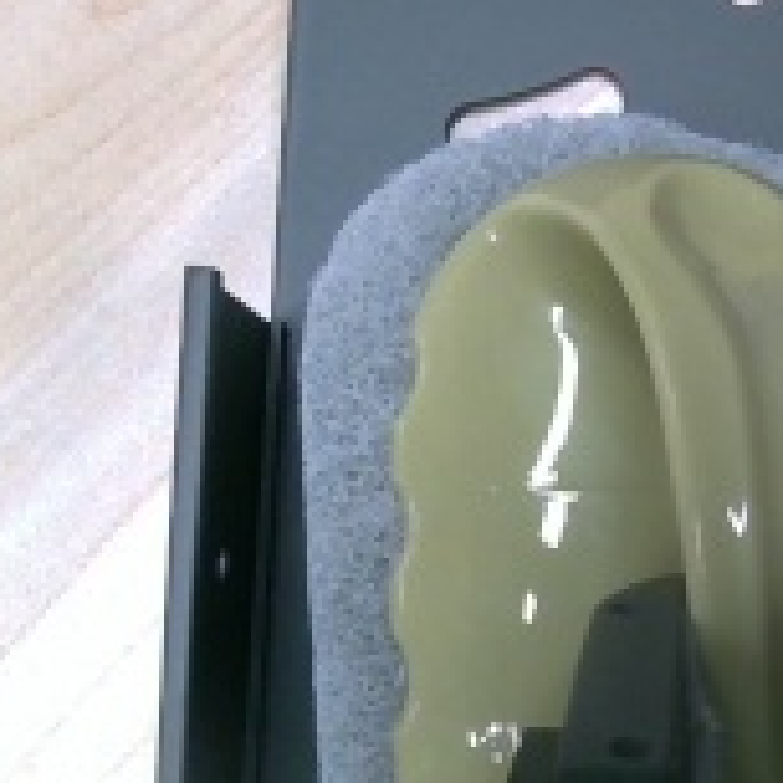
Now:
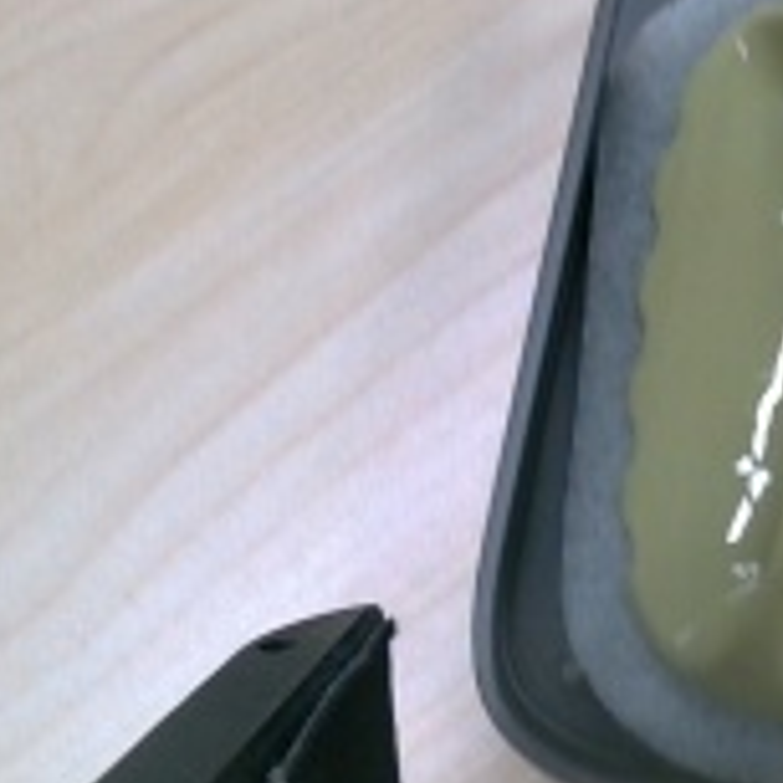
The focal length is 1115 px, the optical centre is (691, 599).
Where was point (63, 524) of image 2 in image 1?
out of view
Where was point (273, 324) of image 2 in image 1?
out of view
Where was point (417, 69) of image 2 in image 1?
[24, 343]
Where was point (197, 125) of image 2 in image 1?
out of view
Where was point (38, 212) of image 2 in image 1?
out of view
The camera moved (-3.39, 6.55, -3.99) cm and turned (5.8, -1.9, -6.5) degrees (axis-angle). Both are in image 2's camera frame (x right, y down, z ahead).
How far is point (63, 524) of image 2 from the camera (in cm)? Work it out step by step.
In image 1: out of view, so can't triangulate
Depth ≈ 19.2 cm
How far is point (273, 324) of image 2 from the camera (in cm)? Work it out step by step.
In image 1: out of view, so can't triangulate
Depth ≈ 19.6 cm
